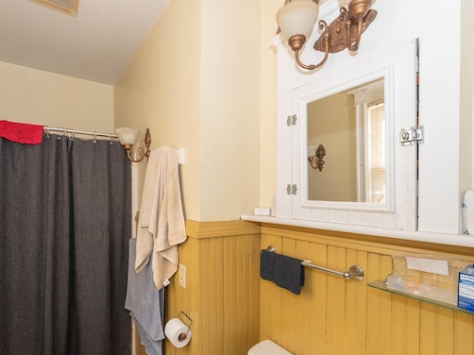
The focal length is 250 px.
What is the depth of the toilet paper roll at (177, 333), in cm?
124.7
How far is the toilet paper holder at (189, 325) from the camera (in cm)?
125.2
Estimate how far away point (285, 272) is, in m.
1.169
